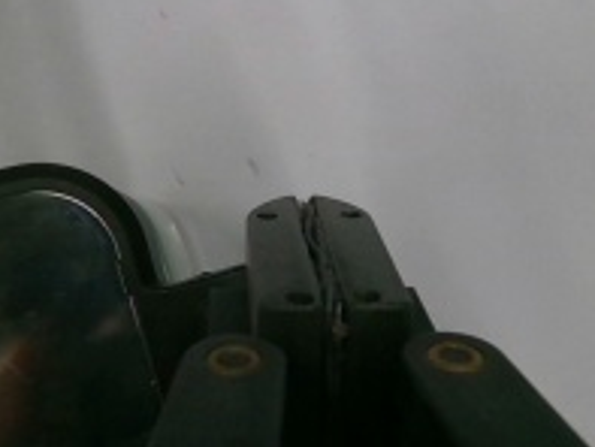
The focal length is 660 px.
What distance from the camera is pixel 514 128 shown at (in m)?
0.20

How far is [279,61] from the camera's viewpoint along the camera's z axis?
0.643 feet

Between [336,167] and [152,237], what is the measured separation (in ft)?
0.30

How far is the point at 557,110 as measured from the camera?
0.657ft

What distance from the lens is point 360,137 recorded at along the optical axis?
0.647 feet

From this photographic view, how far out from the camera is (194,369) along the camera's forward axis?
0.07 meters

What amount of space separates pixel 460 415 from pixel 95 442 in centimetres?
6.7

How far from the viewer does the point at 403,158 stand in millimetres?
198

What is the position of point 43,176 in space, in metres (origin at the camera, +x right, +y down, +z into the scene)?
(-0.043, -0.008, 0.108)

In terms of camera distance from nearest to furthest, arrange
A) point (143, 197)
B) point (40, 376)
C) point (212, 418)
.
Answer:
point (212, 418) < point (40, 376) < point (143, 197)

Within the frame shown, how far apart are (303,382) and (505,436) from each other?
25 millimetres

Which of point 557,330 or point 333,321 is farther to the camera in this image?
point 557,330

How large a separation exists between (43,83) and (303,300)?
14.5cm

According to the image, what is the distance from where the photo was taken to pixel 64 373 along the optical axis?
0.11 metres

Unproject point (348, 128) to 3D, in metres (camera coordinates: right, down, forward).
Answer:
(0.015, -0.028, 0.197)

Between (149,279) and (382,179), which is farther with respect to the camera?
(382,179)

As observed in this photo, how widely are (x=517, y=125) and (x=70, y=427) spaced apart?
0.15 metres

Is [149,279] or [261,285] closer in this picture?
[261,285]

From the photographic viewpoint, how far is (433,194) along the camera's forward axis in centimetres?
19.9

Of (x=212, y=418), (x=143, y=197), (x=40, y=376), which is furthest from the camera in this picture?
(x=143, y=197)

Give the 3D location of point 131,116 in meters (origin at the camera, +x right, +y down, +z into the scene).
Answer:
(-0.050, -0.032, 0.194)

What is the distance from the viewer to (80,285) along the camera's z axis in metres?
0.11
